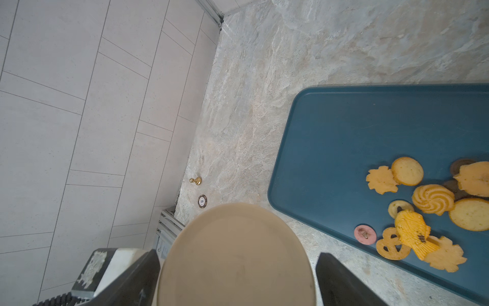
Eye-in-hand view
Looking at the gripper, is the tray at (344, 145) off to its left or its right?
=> right
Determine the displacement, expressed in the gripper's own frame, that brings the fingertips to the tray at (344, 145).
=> right by 21.1 cm, down by 3.6 cm, forward by 25.6 cm
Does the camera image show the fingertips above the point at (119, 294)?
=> yes
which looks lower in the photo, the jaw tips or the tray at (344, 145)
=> the jaw tips
